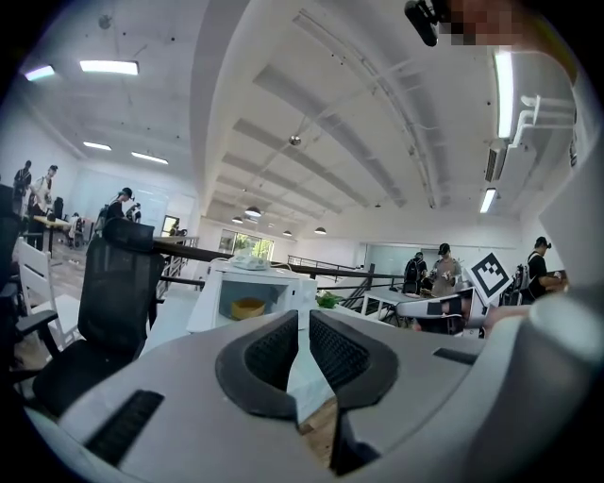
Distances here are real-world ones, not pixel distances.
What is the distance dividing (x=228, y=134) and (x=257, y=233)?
13.673 feet

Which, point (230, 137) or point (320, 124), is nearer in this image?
point (320, 124)

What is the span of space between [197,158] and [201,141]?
46.3 cm

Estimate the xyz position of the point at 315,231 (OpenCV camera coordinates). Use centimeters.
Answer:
(57.4, -40.2, 647.2)

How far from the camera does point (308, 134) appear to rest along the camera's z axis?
9.036ft

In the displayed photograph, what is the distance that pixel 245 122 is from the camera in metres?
2.576

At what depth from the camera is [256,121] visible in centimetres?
255.8

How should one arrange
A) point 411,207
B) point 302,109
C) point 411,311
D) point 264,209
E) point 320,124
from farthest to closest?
point 264,209 → point 411,207 → point 320,124 → point 302,109 → point 411,311

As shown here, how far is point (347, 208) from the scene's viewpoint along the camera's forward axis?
6294 mm

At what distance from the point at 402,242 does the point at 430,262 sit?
1.391m

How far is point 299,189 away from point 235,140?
9.620 feet

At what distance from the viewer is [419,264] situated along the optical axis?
8.688 feet

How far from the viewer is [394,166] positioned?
3077mm

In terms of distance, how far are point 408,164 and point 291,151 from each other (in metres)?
3.041

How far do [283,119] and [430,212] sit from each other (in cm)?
541.5

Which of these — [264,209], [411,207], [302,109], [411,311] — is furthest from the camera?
[264,209]

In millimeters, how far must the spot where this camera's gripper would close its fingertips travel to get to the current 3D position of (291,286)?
539

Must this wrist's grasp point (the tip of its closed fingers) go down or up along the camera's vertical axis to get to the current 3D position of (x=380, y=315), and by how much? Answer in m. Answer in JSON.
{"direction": "down", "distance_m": 1.540}

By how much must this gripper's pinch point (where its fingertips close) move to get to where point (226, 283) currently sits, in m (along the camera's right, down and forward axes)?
(-0.355, 0.141, 0.472)

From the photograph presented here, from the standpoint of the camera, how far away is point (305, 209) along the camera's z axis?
6.764m

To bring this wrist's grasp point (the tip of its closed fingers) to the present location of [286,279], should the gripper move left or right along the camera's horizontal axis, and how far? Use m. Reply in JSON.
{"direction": "left", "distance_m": 0.081}

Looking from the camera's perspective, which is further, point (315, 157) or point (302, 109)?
point (315, 157)

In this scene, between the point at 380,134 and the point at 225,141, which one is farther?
the point at 225,141

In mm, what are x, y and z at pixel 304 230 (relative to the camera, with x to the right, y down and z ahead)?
(60, -472, 6876)

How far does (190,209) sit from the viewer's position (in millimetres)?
4256

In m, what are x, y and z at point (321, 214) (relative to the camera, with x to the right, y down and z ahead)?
(0.910, -1.291, 7.017)

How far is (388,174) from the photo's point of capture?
11.511ft
